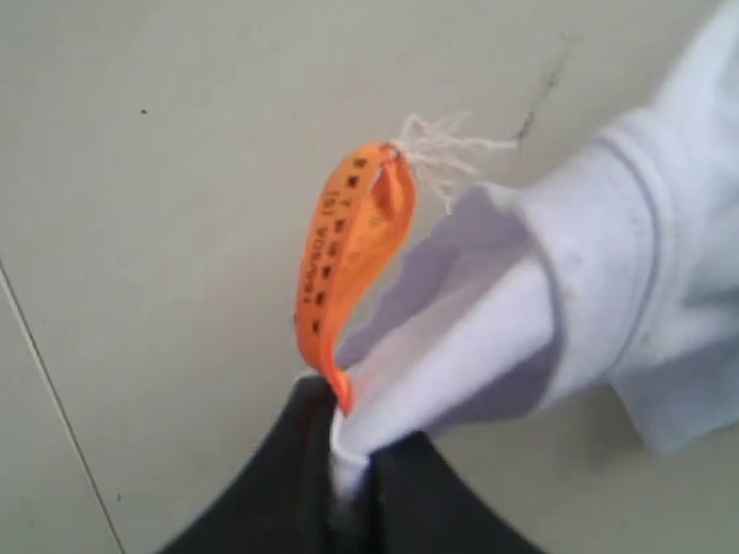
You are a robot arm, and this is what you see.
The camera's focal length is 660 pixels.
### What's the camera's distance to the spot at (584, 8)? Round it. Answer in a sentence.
I'd say 33 cm.

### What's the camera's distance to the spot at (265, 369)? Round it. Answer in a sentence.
I'd say 40 cm.

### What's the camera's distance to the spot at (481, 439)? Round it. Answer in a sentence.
I'd say 35 cm.

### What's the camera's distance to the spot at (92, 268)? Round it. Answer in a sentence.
I'd say 44 cm.

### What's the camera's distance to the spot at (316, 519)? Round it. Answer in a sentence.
I'd say 8 cm.

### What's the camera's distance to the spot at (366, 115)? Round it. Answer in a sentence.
I'd say 37 cm.

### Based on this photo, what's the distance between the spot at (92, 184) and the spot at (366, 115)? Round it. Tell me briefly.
Somewhere around 20 cm.

